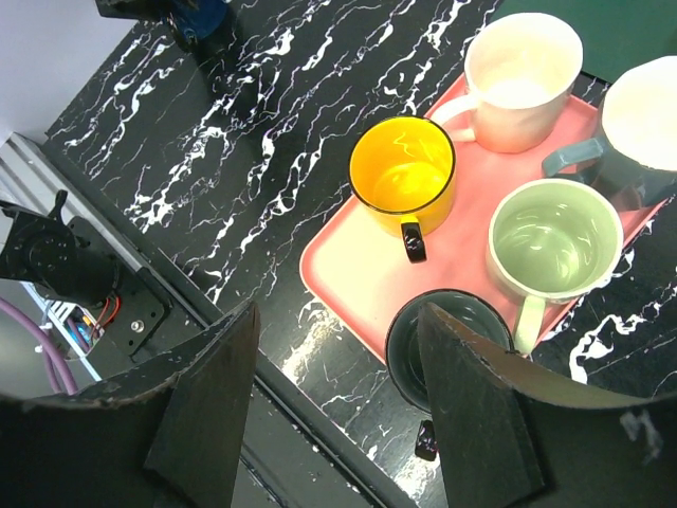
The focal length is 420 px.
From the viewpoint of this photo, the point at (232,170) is 19 in away.
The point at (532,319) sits 11 in from the camera.
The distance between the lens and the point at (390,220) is 14 in.
